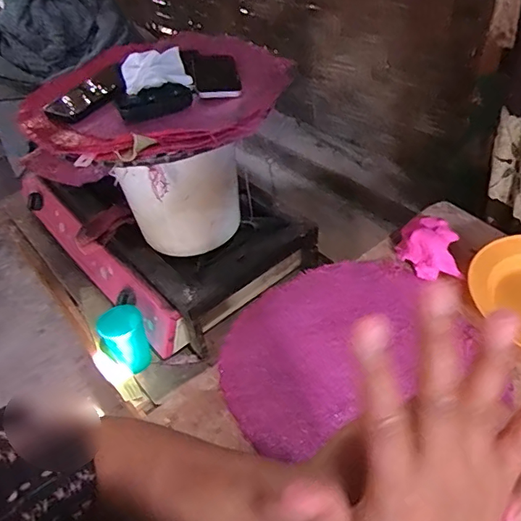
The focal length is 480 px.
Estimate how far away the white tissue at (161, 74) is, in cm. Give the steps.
Endpoints: (125, 86), (191, 77)
Actual span ≈ 10.9 cm
Span in pixels = sqrt((191 - 125)^2 + (86 - 77)^2) = 67 px
Distance = focal length * actual span / span in pixels = 480 * 10.9 / 67 = 78.1 cm
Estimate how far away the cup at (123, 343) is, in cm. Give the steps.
Endpoints: (112, 307), (137, 374)
Actual span ≈ 13.2 cm
Span in pixels = sqrt((137 - 112)^2 + (374 - 307)^2) = 72 px
Distance = focal length * actual span / span in pixels = 480 * 13.2 / 72 = 88.0 cm
